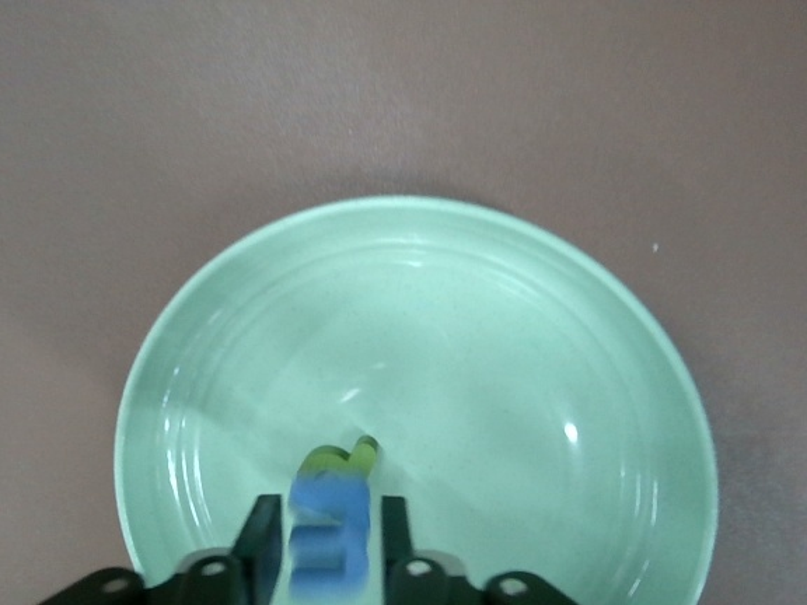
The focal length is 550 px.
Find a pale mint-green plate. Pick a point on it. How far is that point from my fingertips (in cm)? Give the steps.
Where the fingertips would meet: at (329, 547), depth ≈ 16.4 cm
Pale mint-green plate: at (528, 402), depth ≈ 18.8 cm
Forward = object depth - fingertip depth = 18.8 - 16.4 = 2.4 cm
Right of the fingertips ≈ 6.8 cm
Down from the fingertips ≈ -4.1 cm
Total distance = √(forward² + right² + down²) = √(2.4² + 6.8² + (-4.1)²) = 8.3 cm
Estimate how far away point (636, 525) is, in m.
0.182
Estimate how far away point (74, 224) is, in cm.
20.6
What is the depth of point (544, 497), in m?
0.193
